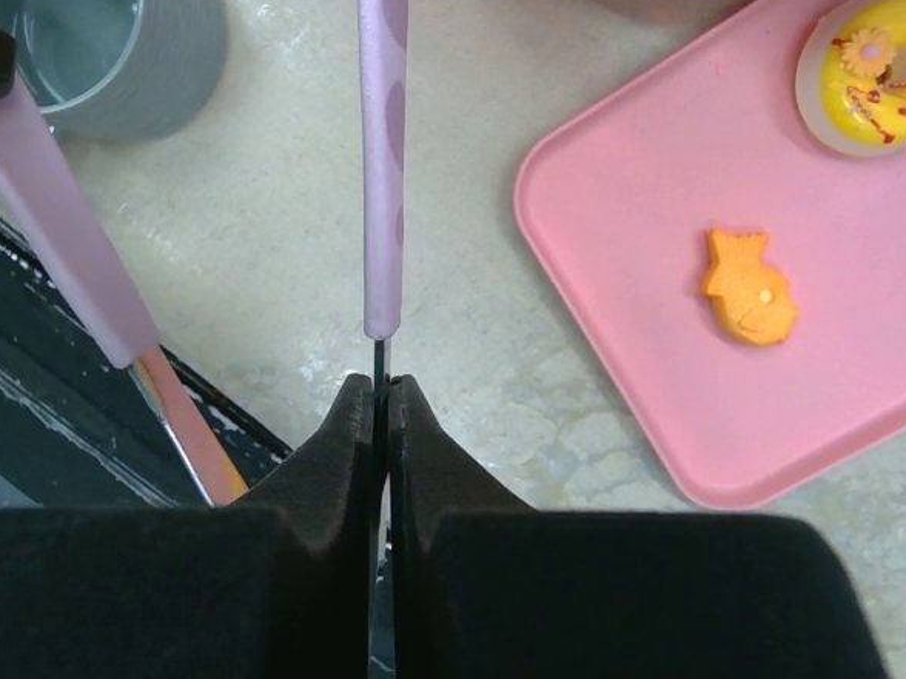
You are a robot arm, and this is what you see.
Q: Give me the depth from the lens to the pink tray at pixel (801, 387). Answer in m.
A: 0.34 m
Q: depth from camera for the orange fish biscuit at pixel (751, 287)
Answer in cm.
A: 32 cm
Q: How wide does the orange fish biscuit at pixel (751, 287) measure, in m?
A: 0.04 m
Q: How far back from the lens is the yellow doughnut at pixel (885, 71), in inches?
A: 11 in
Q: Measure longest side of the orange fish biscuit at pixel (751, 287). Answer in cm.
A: 6 cm
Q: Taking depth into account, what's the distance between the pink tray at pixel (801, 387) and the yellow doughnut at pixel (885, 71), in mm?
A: 152 mm
